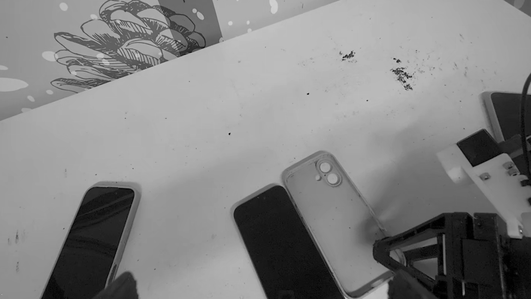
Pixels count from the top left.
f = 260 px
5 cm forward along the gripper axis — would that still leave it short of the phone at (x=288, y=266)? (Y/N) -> Y
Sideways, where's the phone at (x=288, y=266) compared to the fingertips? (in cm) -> right: 3.2
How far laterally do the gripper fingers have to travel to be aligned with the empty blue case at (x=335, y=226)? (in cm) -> right: 9.1
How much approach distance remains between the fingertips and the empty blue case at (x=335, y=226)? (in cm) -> 16.4
